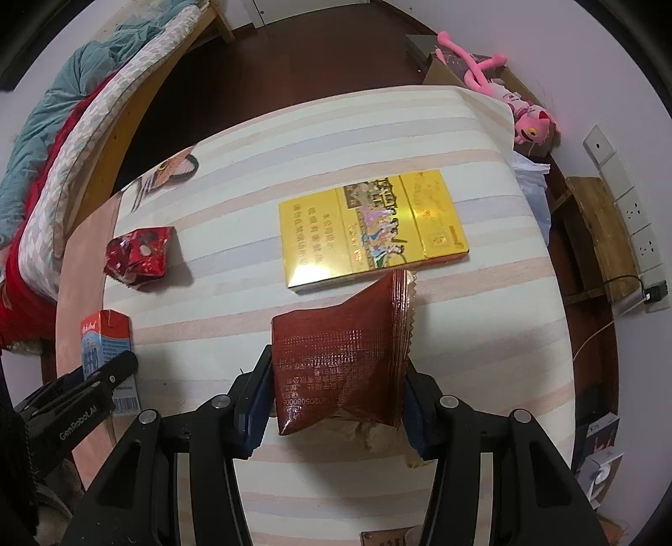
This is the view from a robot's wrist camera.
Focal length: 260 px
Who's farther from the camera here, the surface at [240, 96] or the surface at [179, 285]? the surface at [240, 96]
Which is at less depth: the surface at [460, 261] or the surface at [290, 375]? the surface at [290, 375]
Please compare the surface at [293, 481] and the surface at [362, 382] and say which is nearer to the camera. the surface at [362, 382]
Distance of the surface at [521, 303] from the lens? 11.6 cm
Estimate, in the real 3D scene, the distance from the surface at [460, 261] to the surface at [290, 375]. 10.3 cm
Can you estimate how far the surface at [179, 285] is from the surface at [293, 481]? 14.7 cm
